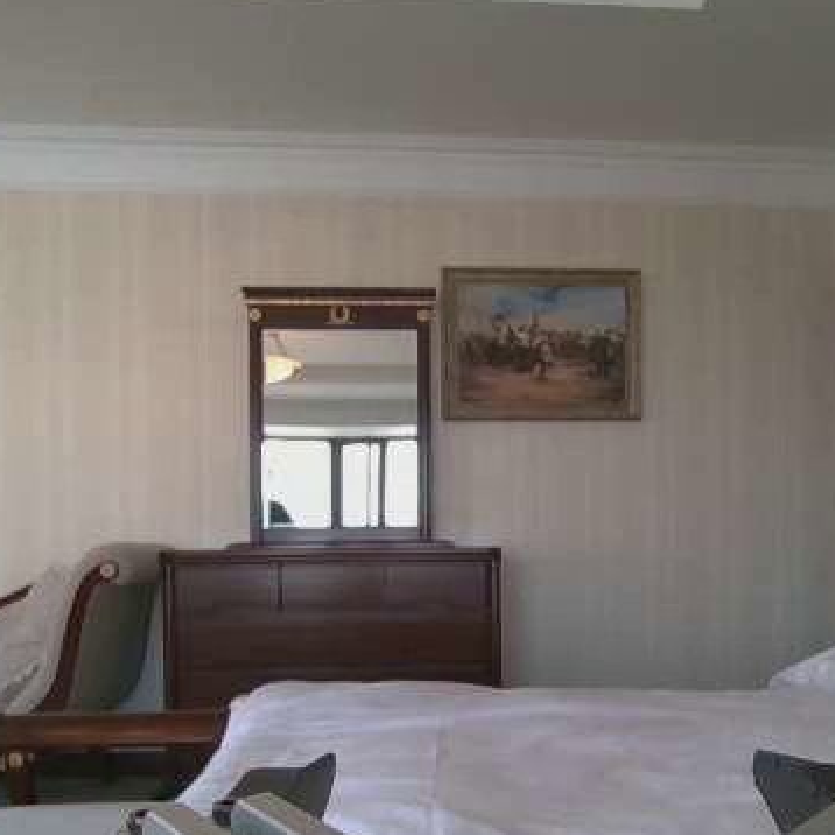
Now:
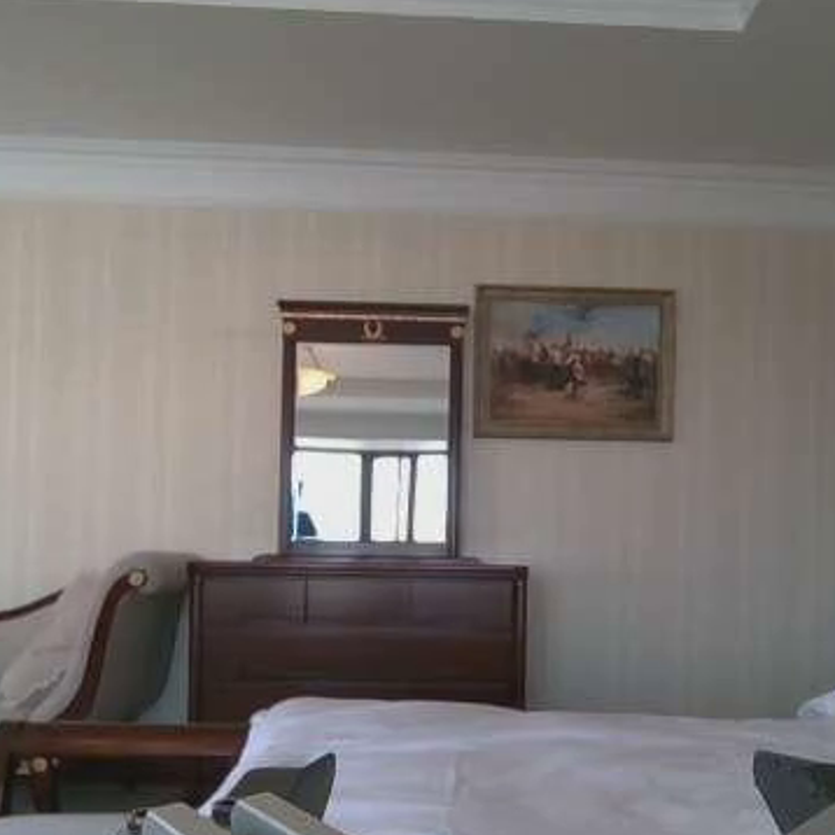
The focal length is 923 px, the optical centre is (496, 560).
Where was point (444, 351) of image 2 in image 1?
[411, 335]
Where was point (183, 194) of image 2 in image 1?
[142, 181]
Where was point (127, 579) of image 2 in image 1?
[98, 571]
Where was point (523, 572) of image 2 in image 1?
[497, 554]
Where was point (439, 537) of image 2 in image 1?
[411, 521]
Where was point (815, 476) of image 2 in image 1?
[782, 452]
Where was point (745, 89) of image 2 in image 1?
[705, 67]
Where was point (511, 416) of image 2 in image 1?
[480, 399]
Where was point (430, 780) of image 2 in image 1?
[413, 755]
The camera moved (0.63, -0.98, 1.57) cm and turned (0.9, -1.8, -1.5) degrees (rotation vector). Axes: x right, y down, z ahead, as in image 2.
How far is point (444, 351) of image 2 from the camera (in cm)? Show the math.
Same point in image 1: (411, 335)
Lens distortion: small
Corrected for the turn = (411, 335) rotated by (-0.9, 1.8, 1.5) degrees = (446, 349)
Shift in x = 446 − 444 = 2 px, too small to triangulate
Estimated depth ≈ 362.6 cm
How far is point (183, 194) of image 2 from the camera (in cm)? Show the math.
Same point in image 1: (142, 181)
Lens distortion: small
Corrected for the turn = (142, 181) rotated by (-0.9, 1.8, 1.5) degrees = (187, 193)
Shift in x = 187 − 183 = 4 px, too small to triangulate
Estimated depth ≈ 360.7 cm
